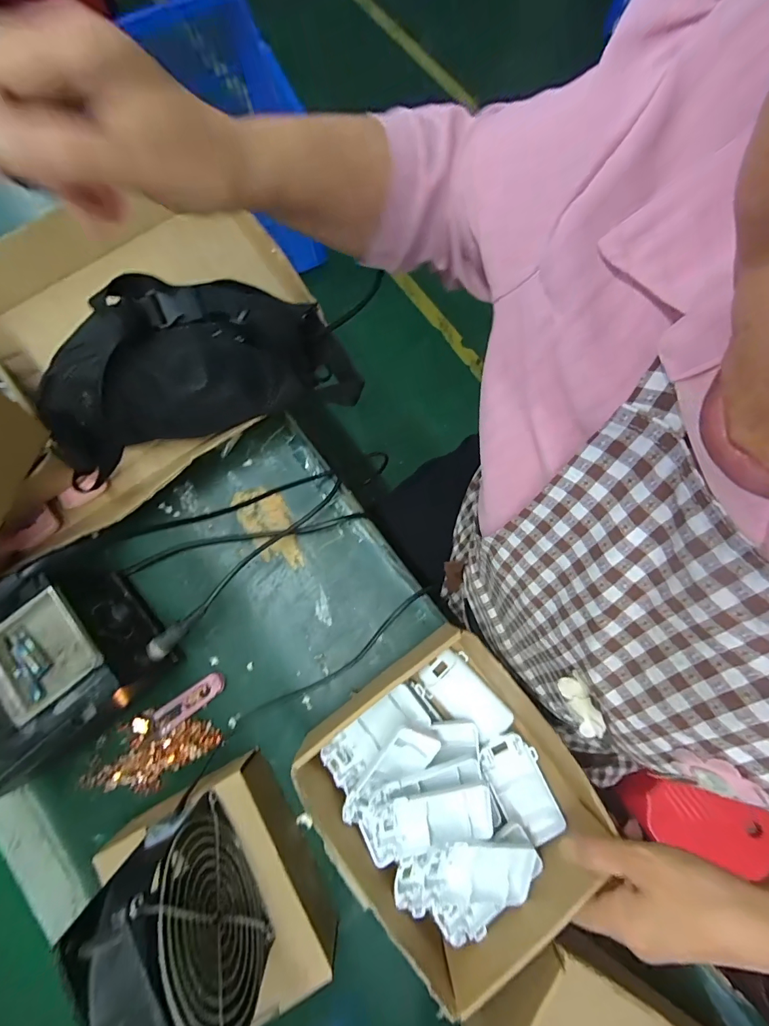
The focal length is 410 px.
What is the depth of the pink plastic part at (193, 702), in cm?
38.1
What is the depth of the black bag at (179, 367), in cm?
37.6
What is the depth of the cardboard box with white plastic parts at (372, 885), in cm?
34.3
